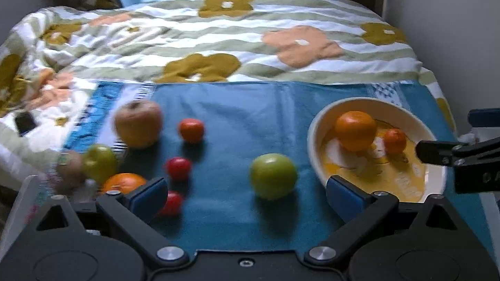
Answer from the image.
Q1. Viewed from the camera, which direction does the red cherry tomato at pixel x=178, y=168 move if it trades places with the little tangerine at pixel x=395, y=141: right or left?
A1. right

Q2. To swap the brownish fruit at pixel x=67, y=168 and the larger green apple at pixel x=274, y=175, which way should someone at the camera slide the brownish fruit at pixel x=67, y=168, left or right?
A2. right

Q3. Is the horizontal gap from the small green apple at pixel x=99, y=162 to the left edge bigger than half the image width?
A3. no

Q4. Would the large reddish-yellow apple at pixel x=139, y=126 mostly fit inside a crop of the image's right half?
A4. no

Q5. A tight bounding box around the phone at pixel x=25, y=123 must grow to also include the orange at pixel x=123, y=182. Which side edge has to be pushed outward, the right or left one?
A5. right

